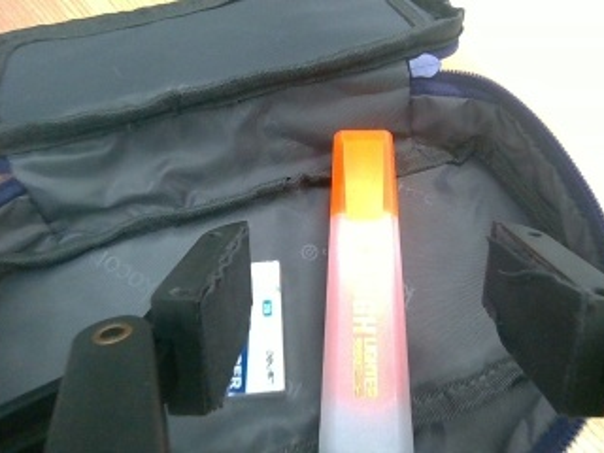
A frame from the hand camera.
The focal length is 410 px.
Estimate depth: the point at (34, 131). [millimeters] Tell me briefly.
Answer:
Roughly 149 mm from the viewpoint.
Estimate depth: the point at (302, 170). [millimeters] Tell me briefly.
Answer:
Roughly 172 mm from the viewpoint.
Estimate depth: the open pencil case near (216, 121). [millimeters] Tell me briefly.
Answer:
Roughly 162 mm from the viewpoint.
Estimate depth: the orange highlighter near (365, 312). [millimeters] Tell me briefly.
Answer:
Roughly 123 mm from the viewpoint.
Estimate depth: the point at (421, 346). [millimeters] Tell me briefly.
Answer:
Roughly 134 mm from the viewpoint.
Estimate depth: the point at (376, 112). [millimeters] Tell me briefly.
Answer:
Roughly 168 mm from the viewpoint.
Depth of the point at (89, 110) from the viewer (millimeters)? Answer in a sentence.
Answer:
It's 153 mm away.
